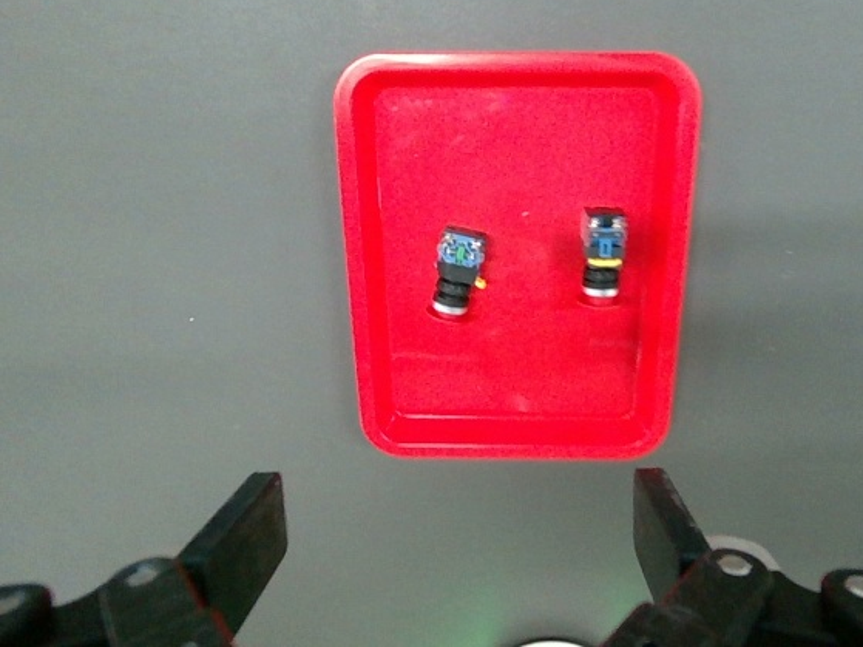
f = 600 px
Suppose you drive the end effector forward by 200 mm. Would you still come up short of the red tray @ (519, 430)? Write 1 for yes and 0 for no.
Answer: 1
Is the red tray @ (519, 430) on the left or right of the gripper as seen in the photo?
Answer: right
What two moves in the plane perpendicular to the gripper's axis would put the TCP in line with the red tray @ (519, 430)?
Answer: right: 28 mm, down: 101 mm
